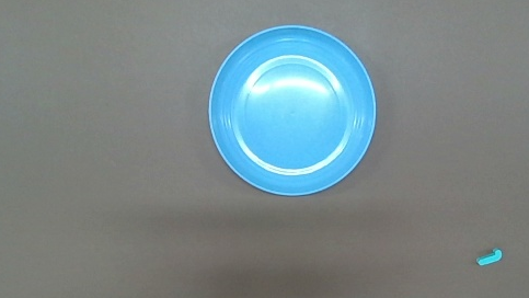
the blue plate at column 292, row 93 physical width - 0.196 meters
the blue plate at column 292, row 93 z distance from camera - 0.514 meters
